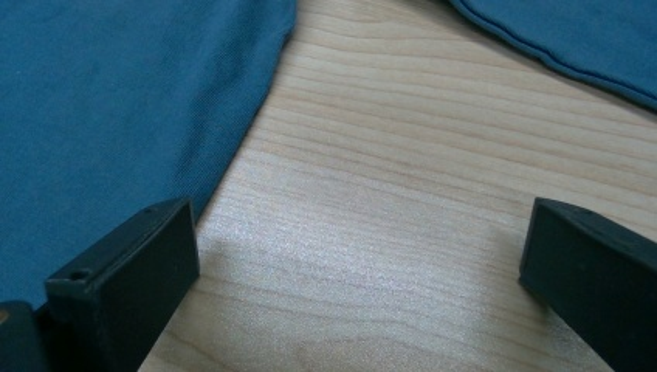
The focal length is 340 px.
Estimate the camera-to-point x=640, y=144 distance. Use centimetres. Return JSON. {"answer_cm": 11.4}
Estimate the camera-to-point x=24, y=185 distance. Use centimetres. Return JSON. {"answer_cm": 10.9}
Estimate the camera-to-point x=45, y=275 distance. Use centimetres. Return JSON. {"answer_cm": 9.5}
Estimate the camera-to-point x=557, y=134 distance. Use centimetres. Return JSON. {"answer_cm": 11.7}
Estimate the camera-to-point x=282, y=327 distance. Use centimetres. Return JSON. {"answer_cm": 9.1}
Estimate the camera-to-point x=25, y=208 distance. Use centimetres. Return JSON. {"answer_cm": 10.6}
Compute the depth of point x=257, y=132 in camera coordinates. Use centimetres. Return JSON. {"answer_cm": 11.9}
